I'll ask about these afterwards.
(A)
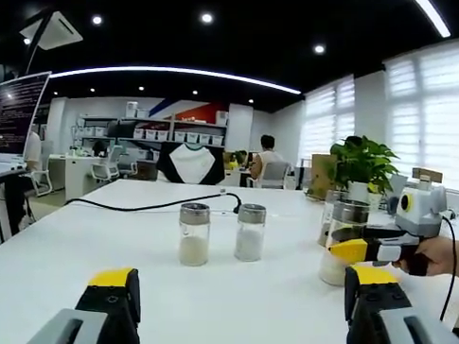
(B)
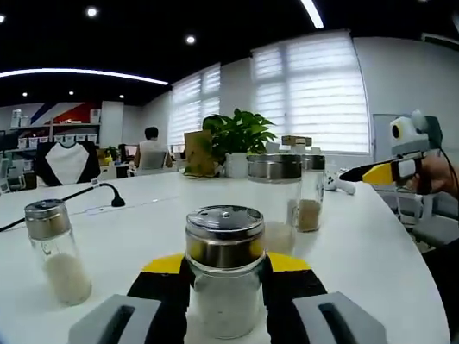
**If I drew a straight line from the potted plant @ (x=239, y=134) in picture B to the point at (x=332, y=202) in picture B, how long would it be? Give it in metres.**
0.55

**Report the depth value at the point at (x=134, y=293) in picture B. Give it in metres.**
0.06

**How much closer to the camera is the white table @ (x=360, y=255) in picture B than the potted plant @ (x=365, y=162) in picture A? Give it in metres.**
0.58

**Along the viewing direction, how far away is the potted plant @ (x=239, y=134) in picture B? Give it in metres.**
0.85

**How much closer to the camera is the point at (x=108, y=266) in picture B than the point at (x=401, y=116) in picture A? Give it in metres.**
1.59

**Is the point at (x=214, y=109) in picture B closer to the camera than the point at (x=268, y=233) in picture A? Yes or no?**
no

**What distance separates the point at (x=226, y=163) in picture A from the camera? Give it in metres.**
3.00

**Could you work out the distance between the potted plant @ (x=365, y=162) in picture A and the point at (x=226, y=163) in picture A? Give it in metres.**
2.35

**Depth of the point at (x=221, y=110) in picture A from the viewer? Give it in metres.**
5.28

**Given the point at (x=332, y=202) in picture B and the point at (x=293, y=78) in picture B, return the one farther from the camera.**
point at (x=293, y=78) in picture B

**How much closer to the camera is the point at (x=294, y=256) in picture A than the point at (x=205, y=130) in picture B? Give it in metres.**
0.64

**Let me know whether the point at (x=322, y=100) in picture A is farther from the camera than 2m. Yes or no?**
yes

